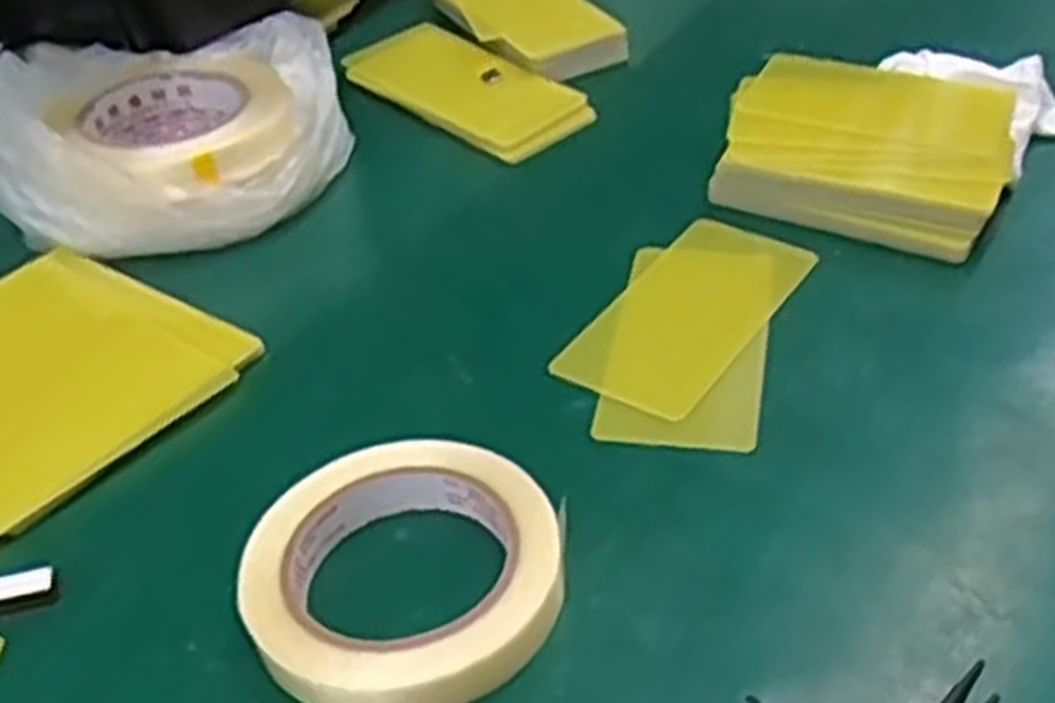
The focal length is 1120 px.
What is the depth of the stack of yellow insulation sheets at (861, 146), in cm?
59.5
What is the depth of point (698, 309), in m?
0.53
